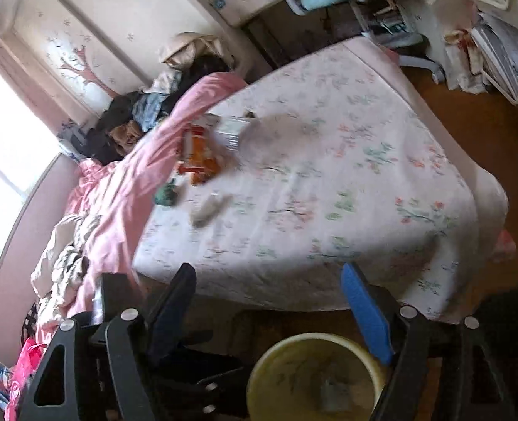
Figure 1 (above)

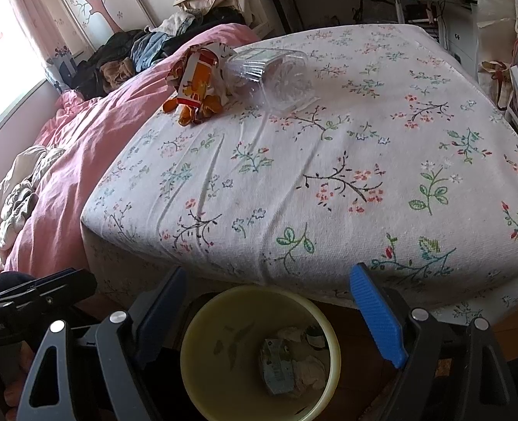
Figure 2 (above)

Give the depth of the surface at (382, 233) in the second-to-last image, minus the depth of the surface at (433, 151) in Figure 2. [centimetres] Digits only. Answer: 3.9
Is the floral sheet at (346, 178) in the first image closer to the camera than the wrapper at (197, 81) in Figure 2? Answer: Yep.
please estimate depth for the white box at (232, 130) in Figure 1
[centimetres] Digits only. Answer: 31.7
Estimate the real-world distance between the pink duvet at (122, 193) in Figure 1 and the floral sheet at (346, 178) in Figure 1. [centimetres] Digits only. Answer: 57.3
